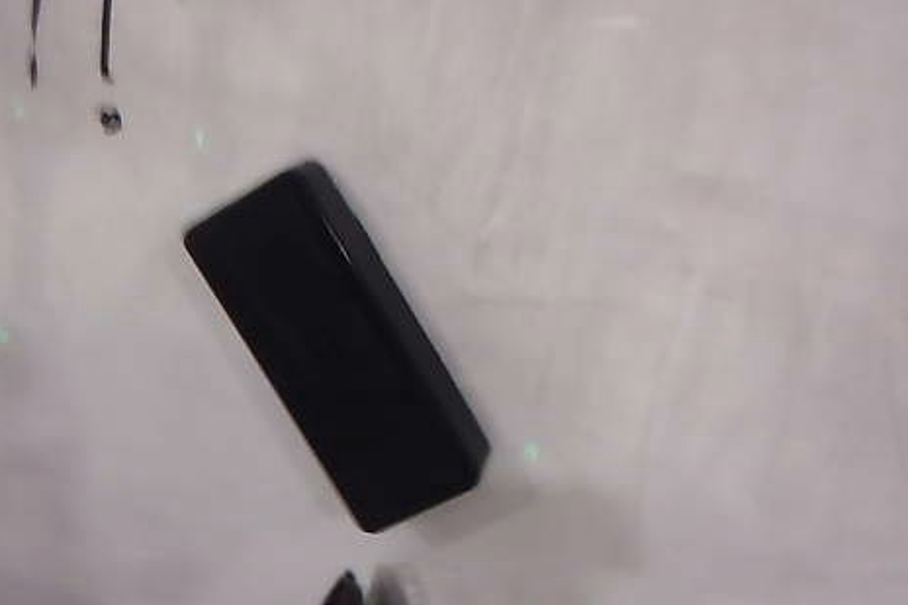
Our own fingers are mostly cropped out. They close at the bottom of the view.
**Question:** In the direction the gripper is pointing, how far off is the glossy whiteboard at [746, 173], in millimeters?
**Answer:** 191mm

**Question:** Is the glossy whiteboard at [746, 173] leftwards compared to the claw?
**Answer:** no

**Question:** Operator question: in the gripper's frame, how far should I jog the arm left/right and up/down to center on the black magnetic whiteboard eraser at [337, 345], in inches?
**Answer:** 1.1in left, 4.0in down

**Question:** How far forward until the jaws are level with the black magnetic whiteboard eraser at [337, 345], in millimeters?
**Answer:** 171mm

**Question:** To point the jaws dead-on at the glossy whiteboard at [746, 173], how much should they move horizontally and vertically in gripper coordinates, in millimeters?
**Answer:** 101mm right, 45mm down

